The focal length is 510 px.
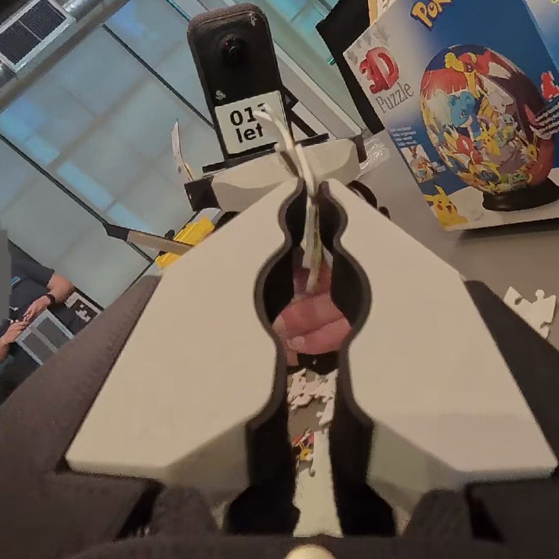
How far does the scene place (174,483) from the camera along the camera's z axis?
0.07 m

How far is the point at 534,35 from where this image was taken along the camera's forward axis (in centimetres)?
27.3

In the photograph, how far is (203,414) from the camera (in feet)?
0.24

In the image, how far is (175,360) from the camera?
0.08 m

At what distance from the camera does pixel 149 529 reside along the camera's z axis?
0.06 meters

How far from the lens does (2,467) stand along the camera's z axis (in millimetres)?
68

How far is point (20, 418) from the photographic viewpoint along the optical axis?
74 mm

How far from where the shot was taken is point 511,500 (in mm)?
62
